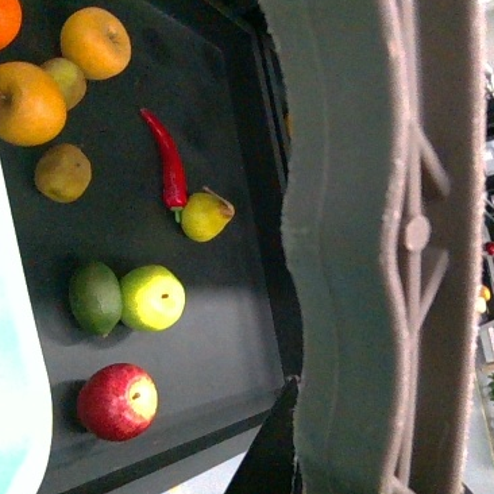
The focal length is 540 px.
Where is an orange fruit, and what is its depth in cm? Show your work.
Position in the image: (30, 115)
Endpoints: (27, 64), (30, 145)
Apparent size = sqrt((30 - 27)**2 + (145 - 64)**2) = 81 px
Actual size ~ 7.7 cm
Distance = focal length * actual size / apparent size = 540 * 7.7 / 81 = 51.3 cm
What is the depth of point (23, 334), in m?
0.222
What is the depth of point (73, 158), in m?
0.575
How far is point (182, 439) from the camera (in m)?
0.677
